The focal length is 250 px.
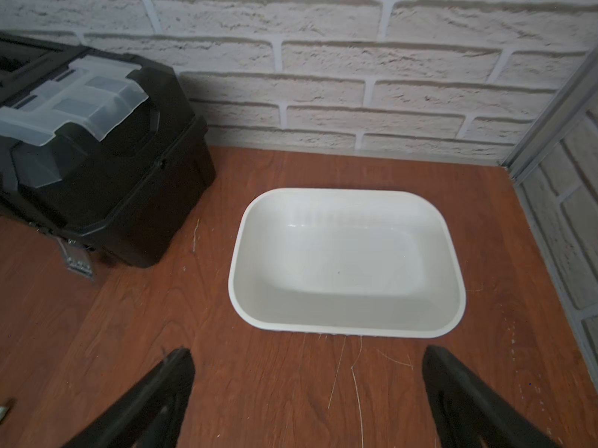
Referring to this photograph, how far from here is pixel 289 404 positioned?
264mm

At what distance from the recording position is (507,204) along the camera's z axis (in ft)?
1.219

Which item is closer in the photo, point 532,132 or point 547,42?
point 547,42

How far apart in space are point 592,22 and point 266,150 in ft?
1.504

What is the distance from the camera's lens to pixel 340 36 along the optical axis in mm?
336

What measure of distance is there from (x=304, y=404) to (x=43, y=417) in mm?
270

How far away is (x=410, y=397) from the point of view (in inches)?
10.25

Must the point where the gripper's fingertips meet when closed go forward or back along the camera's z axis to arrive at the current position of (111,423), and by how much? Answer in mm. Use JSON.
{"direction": "back", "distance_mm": 31}

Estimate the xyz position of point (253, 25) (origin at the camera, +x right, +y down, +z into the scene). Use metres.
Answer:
(-0.062, -0.254, 0.344)

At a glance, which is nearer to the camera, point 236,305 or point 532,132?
point 236,305

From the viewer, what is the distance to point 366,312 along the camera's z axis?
303mm

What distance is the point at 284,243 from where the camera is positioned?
14.31 inches

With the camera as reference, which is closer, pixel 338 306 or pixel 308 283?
pixel 338 306

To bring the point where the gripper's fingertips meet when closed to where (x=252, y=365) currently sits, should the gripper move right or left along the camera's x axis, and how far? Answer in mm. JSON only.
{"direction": "left", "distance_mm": 56}

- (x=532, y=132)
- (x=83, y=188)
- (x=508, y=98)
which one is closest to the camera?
(x=83, y=188)

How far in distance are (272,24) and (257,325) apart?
14.04 inches

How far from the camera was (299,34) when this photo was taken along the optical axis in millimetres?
342

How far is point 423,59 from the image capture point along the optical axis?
1.112 feet

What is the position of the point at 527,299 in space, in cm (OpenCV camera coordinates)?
(28.5, 8.7, 30.1)

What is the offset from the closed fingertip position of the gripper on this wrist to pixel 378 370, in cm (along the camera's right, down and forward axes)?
(8.4, 10.1, 17.9)

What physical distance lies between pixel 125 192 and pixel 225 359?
20.2 centimetres

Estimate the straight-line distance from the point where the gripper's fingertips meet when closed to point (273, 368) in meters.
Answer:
0.213

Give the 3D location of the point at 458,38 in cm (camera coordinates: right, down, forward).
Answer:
(20.9, -22.5, 31.4)

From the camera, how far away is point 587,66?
0.305 m

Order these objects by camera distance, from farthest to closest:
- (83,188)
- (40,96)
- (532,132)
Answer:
1. (532,132)
2. (40,96)
3. (83,188)

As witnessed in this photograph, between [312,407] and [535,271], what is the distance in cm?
32.6

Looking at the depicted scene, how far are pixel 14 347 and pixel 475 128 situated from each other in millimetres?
696
